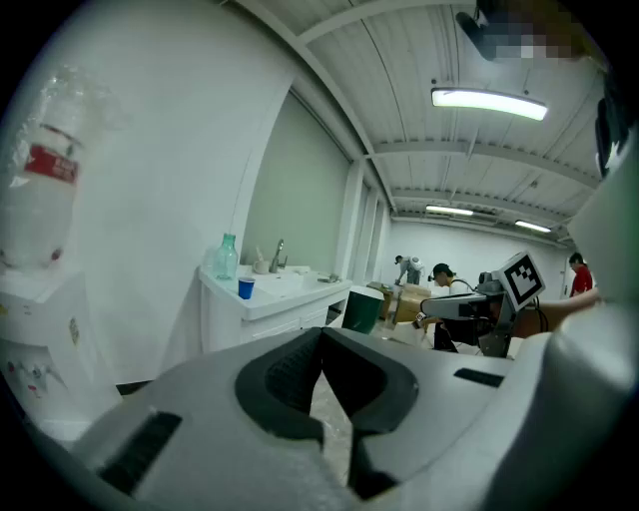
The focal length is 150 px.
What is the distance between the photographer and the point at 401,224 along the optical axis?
14.598ft

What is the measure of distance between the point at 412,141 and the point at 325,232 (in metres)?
2.089

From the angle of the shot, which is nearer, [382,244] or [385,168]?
[385,168]

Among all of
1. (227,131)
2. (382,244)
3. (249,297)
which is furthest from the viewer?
(382,244)

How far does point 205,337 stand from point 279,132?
1.686m

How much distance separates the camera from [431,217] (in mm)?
4006

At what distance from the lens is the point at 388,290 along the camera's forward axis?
2525 mm

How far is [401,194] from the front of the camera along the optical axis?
3.602 meters

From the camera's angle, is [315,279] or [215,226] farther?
[315,279]

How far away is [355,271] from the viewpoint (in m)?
3.218

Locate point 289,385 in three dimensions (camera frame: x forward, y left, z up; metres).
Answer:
(0.063, 0.016, -0.069)

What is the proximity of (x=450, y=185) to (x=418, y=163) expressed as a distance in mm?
1160

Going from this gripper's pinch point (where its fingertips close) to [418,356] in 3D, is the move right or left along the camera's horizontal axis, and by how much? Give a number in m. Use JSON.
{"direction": "right", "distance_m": 0.039}

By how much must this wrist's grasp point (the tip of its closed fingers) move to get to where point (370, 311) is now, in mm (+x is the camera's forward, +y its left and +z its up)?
(1475, -569, -610)

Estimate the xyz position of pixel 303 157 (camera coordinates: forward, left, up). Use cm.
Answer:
(144.1, 17.7, 102.6)

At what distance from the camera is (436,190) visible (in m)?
3.095

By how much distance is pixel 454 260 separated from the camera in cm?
361.7

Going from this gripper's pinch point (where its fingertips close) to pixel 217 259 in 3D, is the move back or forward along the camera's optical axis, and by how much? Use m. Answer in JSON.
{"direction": "forward", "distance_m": 0.583}

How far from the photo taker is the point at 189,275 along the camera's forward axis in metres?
0.666

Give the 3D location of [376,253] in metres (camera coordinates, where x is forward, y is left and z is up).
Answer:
(3.763, -1.485, 0.006)

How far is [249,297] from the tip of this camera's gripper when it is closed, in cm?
55.7

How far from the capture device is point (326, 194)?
76.12 inches

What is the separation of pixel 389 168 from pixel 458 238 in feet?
10.244

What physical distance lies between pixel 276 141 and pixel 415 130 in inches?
80.68

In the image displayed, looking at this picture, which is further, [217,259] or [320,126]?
[320,126]

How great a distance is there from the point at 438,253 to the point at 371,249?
2236 mm

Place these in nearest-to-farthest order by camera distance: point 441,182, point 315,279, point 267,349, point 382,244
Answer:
point 267,349 → point 315,279 → point 441,182 → point 382,244
